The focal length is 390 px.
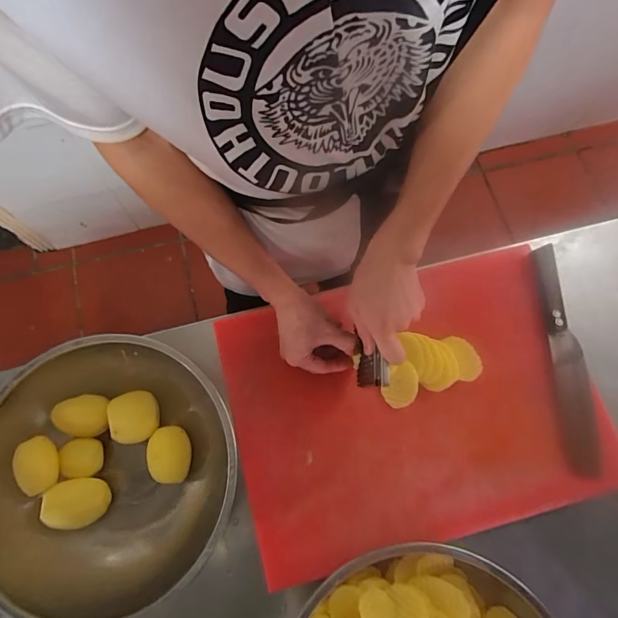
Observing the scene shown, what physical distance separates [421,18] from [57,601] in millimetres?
649

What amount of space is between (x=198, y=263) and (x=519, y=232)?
1392 mm

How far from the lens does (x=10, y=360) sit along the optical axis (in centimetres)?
150.1

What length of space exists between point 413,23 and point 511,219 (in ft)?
5.705

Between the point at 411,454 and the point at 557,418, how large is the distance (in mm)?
205

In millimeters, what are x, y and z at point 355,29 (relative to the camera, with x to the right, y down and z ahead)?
(28, -176, 248)

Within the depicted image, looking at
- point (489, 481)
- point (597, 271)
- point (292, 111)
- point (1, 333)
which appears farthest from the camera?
point (1, 333)

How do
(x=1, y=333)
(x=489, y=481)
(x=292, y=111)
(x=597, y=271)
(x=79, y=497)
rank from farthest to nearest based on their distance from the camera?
1. (x=1, y=333)
2. (x=597, y=271)
3. (x=489, y=481)
4. (x=79, y=497)
5. (x=292, y=111)

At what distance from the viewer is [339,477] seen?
0.524 metres

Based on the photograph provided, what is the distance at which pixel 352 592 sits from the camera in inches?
17.04

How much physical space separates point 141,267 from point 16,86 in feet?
4.441

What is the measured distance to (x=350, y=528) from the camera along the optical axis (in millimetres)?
502

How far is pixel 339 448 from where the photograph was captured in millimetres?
536

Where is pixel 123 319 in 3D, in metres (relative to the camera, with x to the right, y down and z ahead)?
(-0.714, 0.040, 1.465)

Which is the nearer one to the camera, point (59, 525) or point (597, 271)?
point (59, 525)

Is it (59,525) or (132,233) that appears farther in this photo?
(132,233)

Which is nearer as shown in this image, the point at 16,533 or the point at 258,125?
the point at 258,125

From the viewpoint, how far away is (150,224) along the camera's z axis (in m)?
1.577

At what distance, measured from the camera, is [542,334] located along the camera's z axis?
0.595 m

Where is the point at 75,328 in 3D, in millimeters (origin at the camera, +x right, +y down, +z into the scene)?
(-1031, 85, 1662)

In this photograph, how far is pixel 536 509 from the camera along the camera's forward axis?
1.730ft

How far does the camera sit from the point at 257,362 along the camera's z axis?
1.793 ft

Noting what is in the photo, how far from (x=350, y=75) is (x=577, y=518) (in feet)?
2.183
